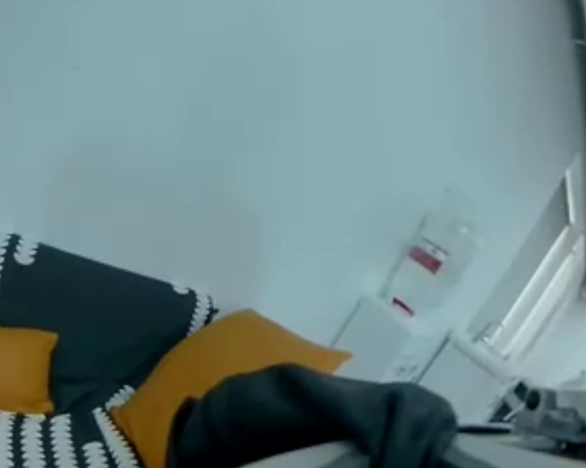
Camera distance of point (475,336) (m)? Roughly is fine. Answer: 2.56 metres or so.
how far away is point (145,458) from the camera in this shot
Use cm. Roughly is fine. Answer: The depth is 61 centimetres.
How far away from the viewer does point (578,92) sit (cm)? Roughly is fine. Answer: I'd say 172 centimetres.
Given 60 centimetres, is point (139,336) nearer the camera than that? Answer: nope
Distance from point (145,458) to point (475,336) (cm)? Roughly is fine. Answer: It's about 291 centimetres.
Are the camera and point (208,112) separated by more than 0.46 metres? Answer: yep
